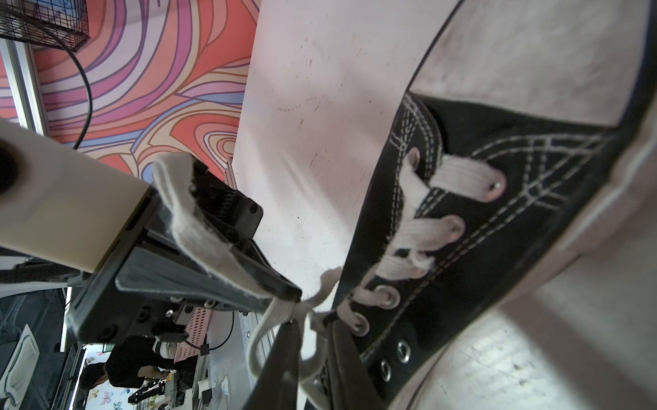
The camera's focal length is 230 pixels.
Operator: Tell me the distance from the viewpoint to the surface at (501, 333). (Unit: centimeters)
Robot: Looks like 9.9 centimeters.
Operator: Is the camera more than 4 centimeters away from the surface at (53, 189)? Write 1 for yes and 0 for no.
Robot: 1
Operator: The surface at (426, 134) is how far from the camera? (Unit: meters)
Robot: 0.093 meters from the camera.
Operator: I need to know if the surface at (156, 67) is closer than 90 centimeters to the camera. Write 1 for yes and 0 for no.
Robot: 1
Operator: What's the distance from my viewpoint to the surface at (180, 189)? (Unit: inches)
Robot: 2.5 inches from the camera.
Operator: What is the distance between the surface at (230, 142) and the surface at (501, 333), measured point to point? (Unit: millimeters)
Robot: Roughly 657 millimeters.
